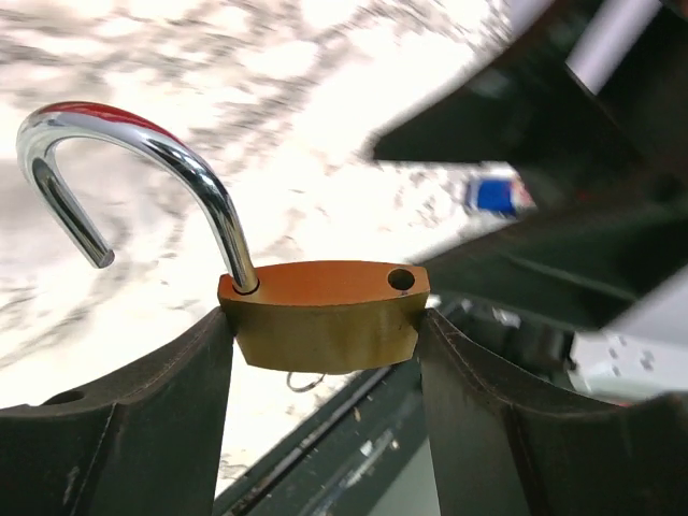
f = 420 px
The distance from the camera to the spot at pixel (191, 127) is 27.5cm.
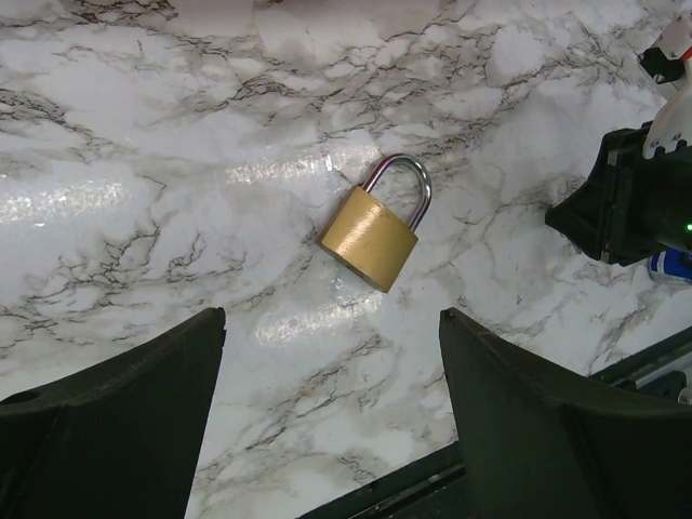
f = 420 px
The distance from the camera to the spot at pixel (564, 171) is 41.6cm.
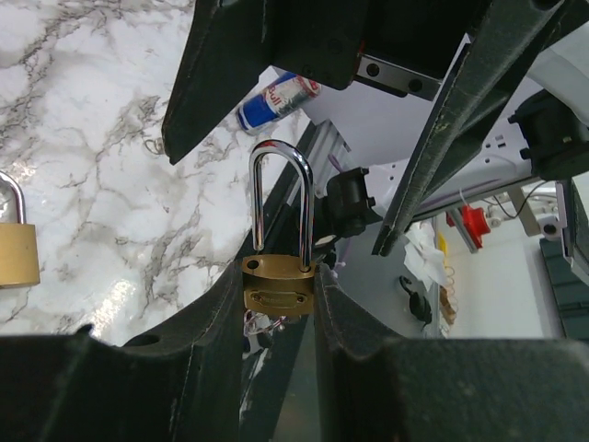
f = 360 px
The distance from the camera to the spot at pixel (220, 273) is 45.3cm.
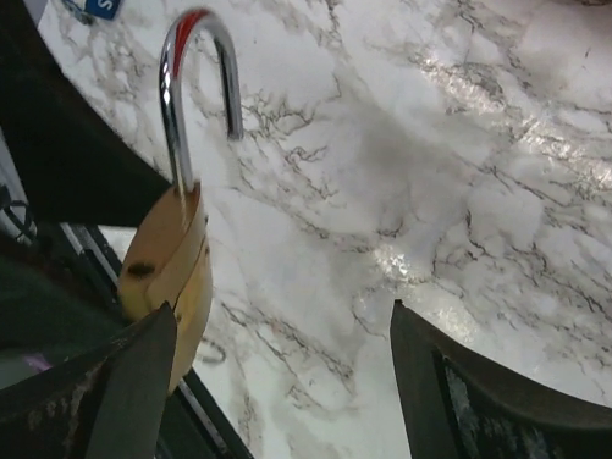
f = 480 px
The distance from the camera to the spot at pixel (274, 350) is 35.3cm.
